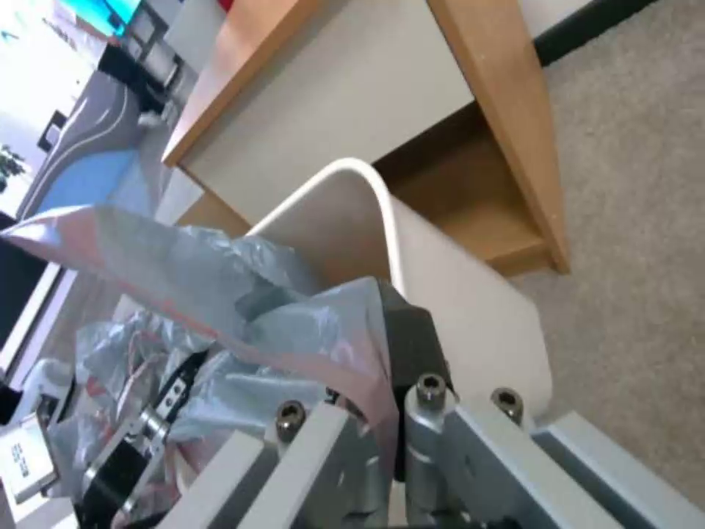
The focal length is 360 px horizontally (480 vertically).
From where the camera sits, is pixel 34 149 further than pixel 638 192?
Yes

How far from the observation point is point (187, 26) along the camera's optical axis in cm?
100.1

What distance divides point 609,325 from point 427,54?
360 mm

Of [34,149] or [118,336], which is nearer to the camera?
[118,336]

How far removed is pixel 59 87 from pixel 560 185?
589.1cm

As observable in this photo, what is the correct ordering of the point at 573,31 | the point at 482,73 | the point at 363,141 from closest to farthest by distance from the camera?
the point at 482,73 < the point at 363,141 < the point at 573,31

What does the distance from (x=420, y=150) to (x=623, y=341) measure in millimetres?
433

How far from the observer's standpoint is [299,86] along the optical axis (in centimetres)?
38.9

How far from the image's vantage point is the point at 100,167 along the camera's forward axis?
15.680 feet

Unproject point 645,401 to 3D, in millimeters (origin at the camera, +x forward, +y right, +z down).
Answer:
(412, 342, 117)

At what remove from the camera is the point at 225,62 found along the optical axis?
1.482 ft

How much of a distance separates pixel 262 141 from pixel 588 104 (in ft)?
1.823

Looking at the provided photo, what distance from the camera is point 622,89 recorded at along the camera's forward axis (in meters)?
0.585

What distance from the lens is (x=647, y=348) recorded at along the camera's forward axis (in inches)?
16.92

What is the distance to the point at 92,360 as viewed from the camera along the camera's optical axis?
1063 mm

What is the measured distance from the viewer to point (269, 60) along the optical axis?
1.215 ft

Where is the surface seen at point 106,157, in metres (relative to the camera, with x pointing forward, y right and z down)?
(4.792, -3.326, -1.126)
